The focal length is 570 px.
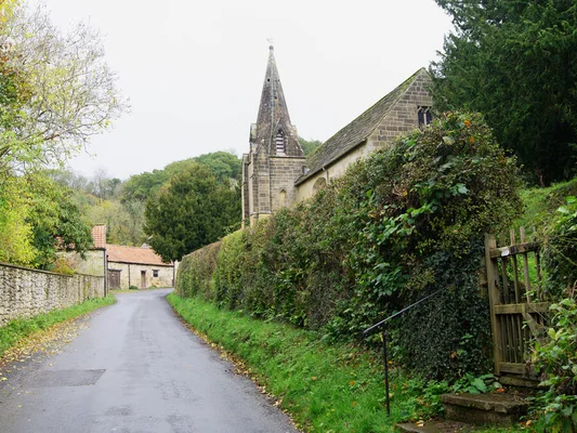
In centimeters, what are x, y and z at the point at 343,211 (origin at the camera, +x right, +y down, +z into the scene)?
(94, -8, 965)

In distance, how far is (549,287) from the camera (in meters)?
4.98

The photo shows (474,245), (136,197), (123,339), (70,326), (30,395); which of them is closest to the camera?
(474,245)

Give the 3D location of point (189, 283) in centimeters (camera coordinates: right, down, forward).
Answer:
(-569, 384, 3282)

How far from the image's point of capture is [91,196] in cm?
7675

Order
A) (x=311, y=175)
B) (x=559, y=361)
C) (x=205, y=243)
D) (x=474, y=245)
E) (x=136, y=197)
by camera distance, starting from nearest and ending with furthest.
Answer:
(x=559, y=361), (x=474, y=245), (x=311, y=175), (x=205, y=243), (x=136, y=197)

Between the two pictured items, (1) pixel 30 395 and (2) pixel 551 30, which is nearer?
(1) pixel 30 395

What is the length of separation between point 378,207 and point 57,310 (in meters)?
21.4

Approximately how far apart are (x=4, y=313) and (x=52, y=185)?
13.4 ft

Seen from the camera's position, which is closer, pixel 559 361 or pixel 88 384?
pixel 559 361

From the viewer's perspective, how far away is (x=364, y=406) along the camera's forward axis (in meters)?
6.68

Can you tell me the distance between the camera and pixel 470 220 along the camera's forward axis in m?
6.62

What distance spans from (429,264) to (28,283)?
16.9 meters

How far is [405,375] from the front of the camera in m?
7.24

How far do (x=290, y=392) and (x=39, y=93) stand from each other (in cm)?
889

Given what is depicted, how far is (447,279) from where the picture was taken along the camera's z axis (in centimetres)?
670

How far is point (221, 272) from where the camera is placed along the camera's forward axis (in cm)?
2235

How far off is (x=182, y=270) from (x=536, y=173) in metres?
25.8

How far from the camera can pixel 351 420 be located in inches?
254

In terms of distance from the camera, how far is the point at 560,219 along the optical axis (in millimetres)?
4804

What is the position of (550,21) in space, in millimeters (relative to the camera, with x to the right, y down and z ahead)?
(6165, -4598, 13420)

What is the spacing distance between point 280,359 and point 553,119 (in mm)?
10289

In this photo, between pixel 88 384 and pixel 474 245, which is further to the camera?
pixel 88 384
